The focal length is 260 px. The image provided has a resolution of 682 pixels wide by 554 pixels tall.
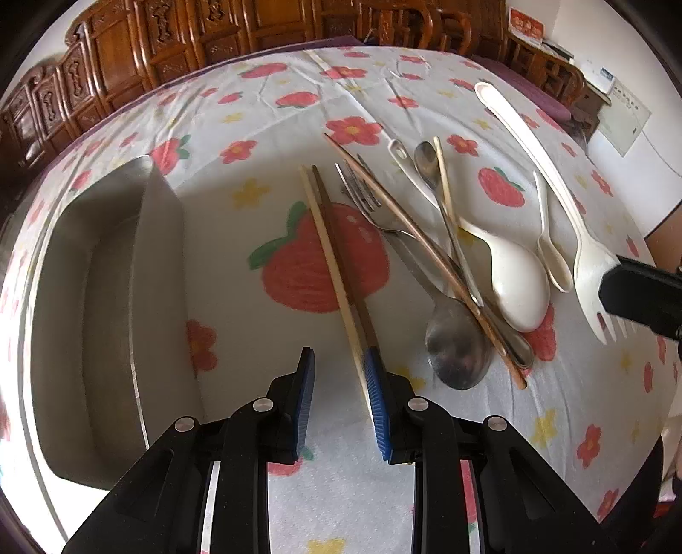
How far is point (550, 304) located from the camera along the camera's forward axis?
0.14 meters

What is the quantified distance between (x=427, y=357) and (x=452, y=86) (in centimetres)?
39.8

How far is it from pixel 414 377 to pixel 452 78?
0.46m

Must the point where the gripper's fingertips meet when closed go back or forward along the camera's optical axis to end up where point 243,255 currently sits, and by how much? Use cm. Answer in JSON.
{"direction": "forward", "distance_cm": 2.7}

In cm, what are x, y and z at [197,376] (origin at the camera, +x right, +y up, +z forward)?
(-8.2, -4.9, 12.7)

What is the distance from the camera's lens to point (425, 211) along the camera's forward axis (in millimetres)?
173

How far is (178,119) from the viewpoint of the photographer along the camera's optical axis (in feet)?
0.80

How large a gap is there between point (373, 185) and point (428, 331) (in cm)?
10.8

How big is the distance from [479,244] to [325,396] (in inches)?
5.49

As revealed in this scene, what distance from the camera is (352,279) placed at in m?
0.15

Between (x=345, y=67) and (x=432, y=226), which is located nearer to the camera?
(x=432, y=226)

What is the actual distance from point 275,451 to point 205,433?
26 millimetres

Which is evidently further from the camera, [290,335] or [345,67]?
[345,67]

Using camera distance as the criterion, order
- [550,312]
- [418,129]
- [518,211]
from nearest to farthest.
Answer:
[550,312]
[518,211]
[418,129]

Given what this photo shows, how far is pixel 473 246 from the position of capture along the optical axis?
16.1 centimetres

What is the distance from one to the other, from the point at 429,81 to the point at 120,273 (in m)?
0.45

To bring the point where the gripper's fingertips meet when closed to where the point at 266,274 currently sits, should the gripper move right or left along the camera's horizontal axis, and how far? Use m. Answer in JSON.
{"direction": "left", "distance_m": 0.044}

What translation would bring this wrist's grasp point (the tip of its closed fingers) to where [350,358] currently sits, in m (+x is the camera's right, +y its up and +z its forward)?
(0.005, -0.001, 0.003)

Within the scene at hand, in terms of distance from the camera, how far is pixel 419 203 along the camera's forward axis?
17.6 cm

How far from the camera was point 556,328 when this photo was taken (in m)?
0.14

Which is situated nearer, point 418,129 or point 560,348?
point 560,348

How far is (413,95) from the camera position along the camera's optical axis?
25.4 centimetres

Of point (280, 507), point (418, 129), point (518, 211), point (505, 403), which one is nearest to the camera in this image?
point (280, 507)

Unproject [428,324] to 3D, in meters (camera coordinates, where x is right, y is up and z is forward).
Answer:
(0.048, -0.019, 0.138)

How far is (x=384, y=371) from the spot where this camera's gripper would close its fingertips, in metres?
0.04

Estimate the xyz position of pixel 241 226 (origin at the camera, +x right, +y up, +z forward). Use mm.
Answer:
(-68, 44, 167)

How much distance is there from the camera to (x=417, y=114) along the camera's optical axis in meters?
0.23
